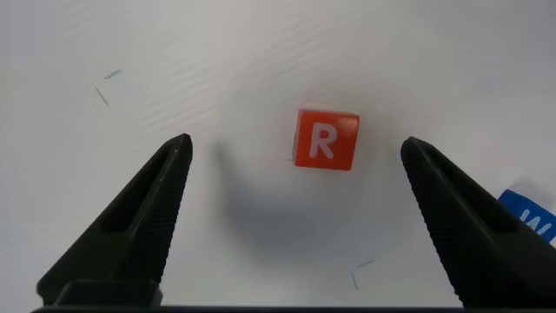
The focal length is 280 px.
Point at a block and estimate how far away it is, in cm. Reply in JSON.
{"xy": [327, 129], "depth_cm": 13.9}
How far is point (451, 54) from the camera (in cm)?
14.7
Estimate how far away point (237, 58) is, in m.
0.15
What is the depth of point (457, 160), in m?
0.16
